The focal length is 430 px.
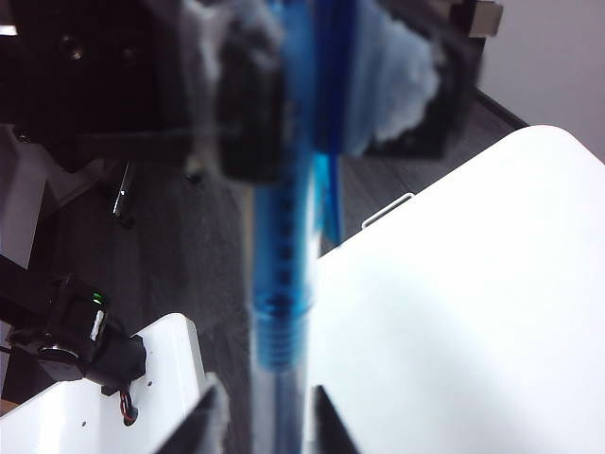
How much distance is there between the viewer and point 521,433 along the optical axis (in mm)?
387

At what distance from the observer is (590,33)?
918 mm

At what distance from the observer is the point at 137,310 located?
6.005 feet

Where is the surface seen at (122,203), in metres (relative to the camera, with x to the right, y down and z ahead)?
(-0.985, -0.116, 2.291)

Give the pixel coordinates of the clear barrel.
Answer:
(278, 407)

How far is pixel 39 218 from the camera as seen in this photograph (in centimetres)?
253.6

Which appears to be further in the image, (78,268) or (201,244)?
(78,268)

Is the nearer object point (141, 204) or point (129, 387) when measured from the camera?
point (129, 387)

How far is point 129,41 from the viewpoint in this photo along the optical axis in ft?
0.33

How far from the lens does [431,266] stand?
523 mm

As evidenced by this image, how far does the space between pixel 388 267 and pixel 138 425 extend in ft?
1.17

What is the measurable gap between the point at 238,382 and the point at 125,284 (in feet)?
2.81

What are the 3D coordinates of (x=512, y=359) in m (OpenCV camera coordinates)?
(0.202, 0.132, 0.426)

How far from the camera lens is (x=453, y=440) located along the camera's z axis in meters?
0.41

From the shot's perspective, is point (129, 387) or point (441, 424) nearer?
point (441, 424)

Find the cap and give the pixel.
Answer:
(285, 236)

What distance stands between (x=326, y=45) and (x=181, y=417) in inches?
20.38

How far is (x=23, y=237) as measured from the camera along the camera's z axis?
2.15 metres

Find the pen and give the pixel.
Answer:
(280,284)

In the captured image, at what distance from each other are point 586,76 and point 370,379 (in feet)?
3.11
